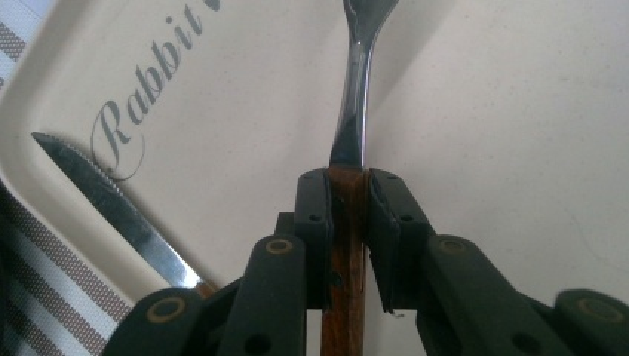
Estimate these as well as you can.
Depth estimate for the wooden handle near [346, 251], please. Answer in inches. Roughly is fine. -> Roughly 4 in
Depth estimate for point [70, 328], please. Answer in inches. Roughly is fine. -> Roughly 6 in
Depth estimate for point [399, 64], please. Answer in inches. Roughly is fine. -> Roughly 5 in
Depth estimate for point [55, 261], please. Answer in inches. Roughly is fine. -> Roughly 6 in
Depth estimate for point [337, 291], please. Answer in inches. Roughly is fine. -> Roughly 4 in
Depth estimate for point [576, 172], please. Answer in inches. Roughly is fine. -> Roughly 5 in
